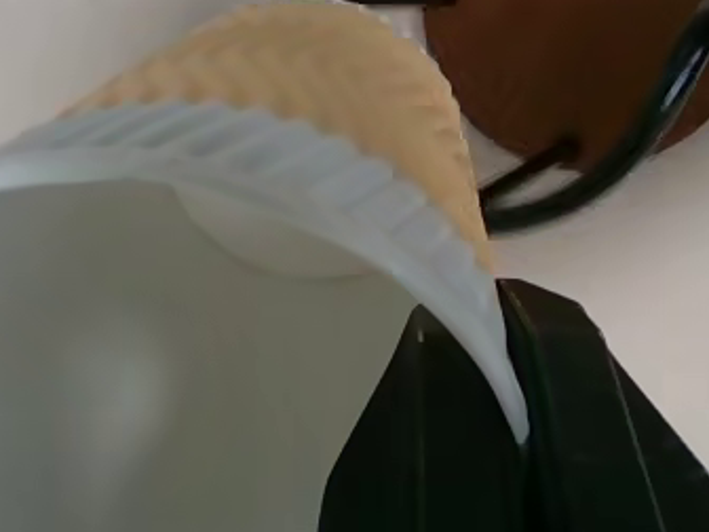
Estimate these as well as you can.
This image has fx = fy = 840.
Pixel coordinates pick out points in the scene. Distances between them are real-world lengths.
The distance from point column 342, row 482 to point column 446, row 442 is 0.3 in.
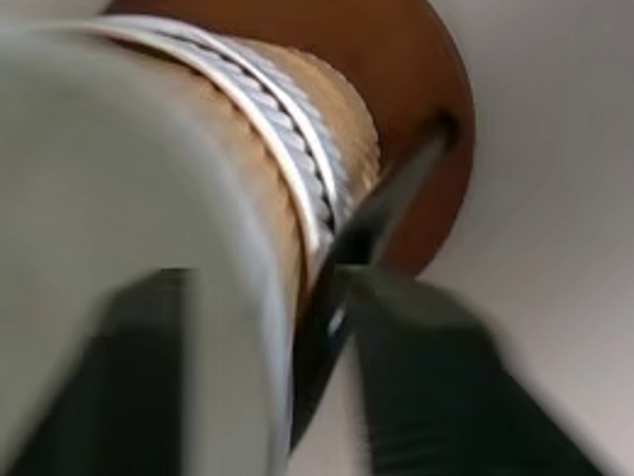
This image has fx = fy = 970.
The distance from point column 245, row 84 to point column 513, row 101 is 5.0 in.
